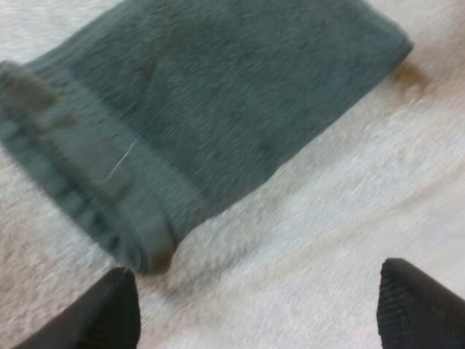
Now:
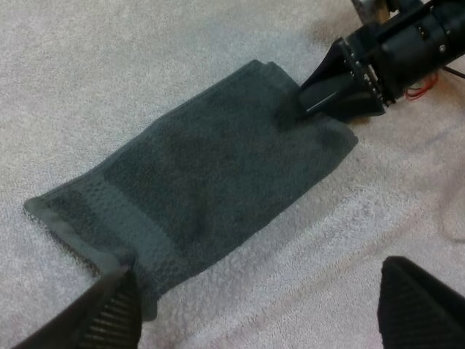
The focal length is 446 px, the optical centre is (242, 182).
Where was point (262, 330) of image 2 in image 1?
[262, 290]
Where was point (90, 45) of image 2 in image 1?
out of view
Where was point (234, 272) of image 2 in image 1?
[236, 215]
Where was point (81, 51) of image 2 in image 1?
out of view
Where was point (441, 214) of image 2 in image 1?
out of view
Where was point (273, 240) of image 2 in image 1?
[288, 180]
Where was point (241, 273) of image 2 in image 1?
[245, 217]
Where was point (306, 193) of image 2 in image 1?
[336, 124]
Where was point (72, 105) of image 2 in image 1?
out of view
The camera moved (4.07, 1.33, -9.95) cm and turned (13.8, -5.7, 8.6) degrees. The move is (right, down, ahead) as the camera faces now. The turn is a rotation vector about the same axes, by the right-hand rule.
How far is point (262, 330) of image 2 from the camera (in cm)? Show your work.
Same point in image 1: (262, 290)
Lens distortion: small
Corrected for the turn = (262, 290) rotated by (-13.8, 5.7, -8.6) degrees = (337, 407)
Parallax in y = 407 - 330 = 77 px
Pixels from centre = 407 - 182 = 225 px
Depth = (focal length · move down - pixels from centre · move ahead) / parallax = (446 · 1.33 - 225 · (-9.95)) / 77 = (593.18 - (-2238.75)) / 77 = 2831.93 / 77 = 36.8 cm
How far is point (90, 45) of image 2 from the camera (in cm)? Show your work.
Same point in image 1: out of view, so can't triangulate
Estimated depth ≈ 45.0 cm
